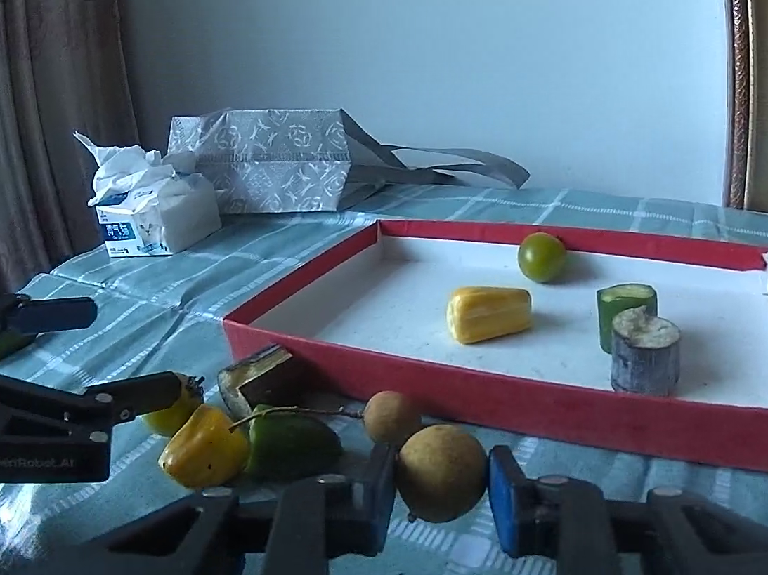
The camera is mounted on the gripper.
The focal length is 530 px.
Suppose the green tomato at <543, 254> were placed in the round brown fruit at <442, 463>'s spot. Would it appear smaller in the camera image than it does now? no
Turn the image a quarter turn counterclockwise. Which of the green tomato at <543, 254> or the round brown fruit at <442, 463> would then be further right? the round brown fruit
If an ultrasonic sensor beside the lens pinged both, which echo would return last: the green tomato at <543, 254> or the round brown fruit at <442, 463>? the green tomato
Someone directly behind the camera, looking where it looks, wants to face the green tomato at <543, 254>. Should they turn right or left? right
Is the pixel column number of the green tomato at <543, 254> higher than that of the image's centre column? yes
